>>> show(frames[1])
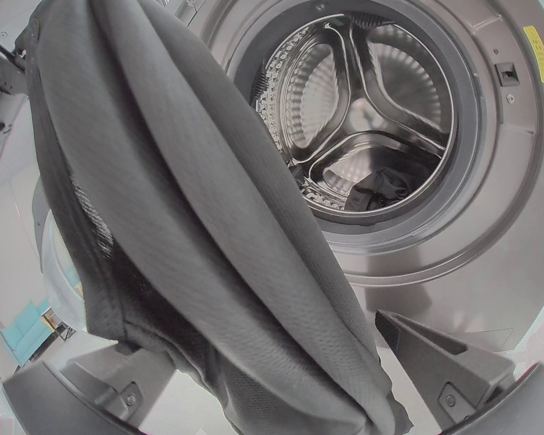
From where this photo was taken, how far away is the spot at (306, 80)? 0.415m.
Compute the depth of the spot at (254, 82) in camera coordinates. 0.239m.
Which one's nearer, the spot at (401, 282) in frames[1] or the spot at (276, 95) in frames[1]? The spot at (401, 282) in frames[1].
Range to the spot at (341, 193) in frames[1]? 0.507m.
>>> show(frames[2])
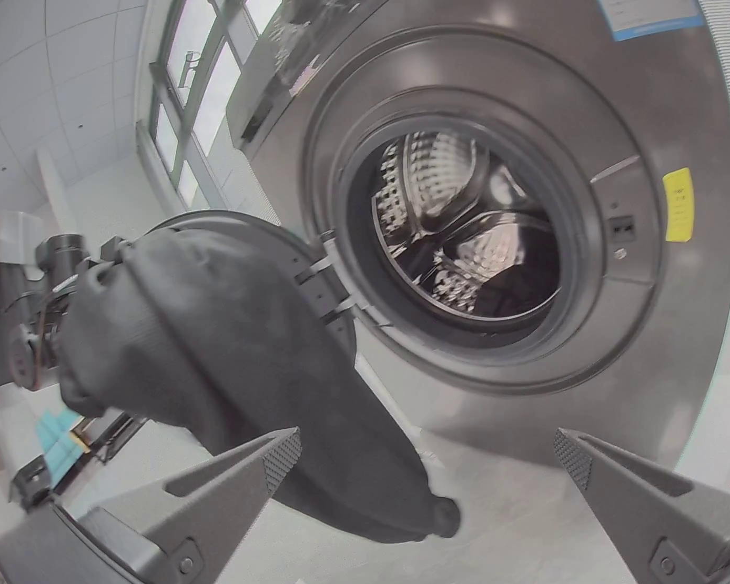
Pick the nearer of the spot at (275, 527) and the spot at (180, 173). The spot at (275, 527).
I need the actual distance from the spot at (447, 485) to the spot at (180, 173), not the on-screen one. 3.803m.
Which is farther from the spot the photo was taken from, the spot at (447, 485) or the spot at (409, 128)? The spot at (447, 485).
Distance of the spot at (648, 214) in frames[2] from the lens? 0.130m.
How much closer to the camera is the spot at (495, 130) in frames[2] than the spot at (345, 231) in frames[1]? 0.068m.
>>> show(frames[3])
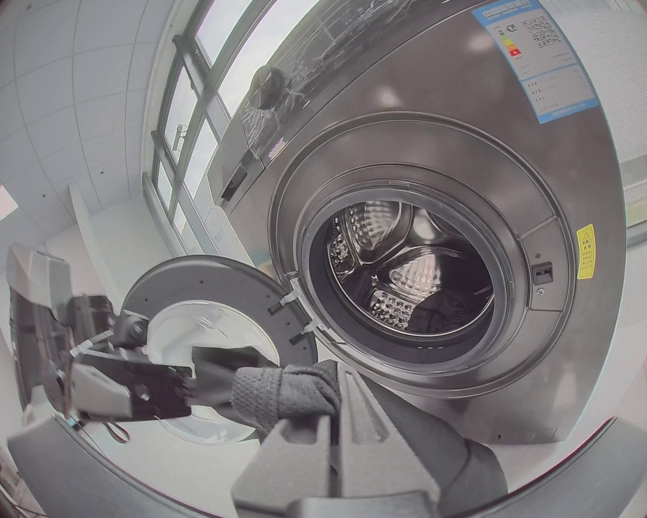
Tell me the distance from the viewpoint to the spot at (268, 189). 0.307m.
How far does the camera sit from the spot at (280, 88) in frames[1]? 0.454m.
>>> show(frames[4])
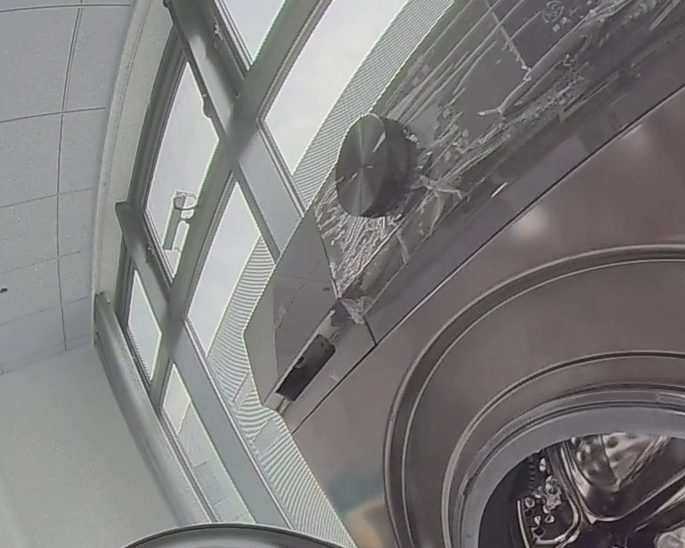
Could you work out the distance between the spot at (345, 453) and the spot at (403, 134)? 0.260m.
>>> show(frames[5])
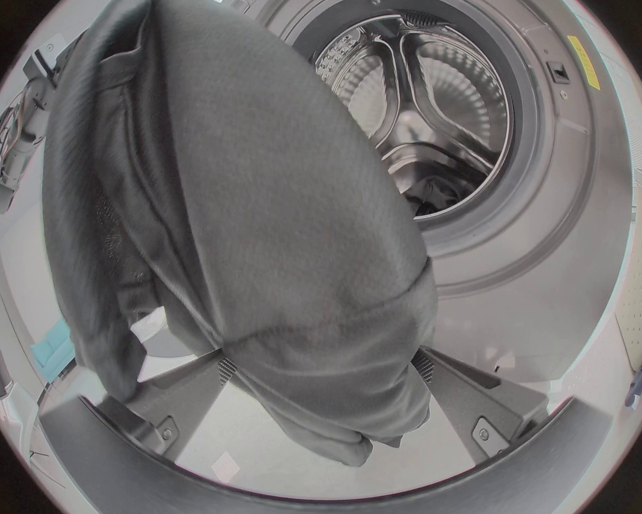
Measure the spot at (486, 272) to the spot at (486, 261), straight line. 0.014m.
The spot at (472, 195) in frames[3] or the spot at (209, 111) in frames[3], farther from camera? The spot at (209, 111) in frames[3].
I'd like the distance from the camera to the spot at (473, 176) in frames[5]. 0.315m.
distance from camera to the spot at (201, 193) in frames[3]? 2.117m.
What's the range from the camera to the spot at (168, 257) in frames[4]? 2.931m.
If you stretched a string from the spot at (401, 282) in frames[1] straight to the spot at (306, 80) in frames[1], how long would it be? 0.519m.
